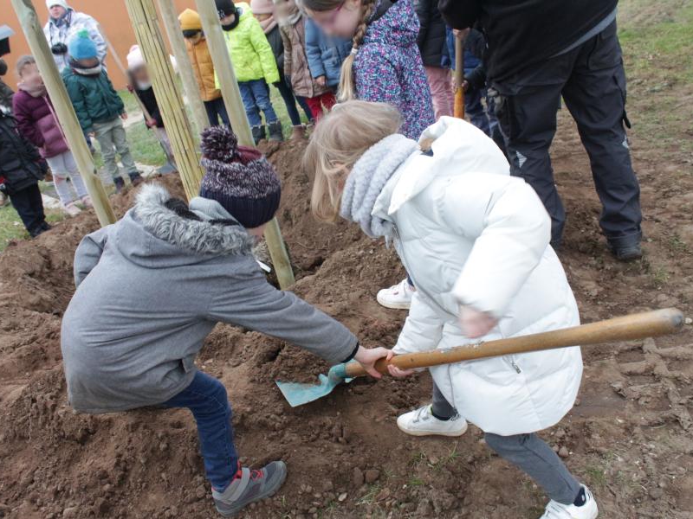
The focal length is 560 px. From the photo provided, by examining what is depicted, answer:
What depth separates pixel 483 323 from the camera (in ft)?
4.36

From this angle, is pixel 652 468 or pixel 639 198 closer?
pixel 652 468

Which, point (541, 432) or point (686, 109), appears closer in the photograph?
point (541, 432)

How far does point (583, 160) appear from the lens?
4.50 m

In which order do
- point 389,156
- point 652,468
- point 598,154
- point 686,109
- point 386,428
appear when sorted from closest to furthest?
point 389,156
point 652,468
point 386,428
point 598,154
point 686,109

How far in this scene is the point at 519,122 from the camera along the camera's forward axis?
9.62 ft

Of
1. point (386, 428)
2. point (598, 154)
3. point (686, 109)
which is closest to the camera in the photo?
point (386, 428)

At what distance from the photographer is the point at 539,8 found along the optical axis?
2513 millimetres

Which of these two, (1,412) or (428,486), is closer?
(428,486)

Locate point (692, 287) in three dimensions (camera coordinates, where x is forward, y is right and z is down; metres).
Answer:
(2.86, 1.79, 0.15)

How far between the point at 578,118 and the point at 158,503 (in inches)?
109

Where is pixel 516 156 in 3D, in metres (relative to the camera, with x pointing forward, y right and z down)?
(3.07, 0.94, -0.57)

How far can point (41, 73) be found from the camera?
283 centimetres

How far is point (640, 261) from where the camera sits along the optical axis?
3119 mm

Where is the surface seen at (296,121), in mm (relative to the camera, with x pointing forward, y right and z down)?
(6322, -564, -1567)

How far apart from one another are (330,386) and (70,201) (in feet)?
17.0

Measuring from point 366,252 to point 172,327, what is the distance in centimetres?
212

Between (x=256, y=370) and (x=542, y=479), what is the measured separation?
4.87 ft

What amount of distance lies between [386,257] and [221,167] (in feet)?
6.62

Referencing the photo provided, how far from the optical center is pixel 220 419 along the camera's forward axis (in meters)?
2.05

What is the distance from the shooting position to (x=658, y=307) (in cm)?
280

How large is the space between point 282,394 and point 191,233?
1.30 meters

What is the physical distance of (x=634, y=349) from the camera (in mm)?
2610
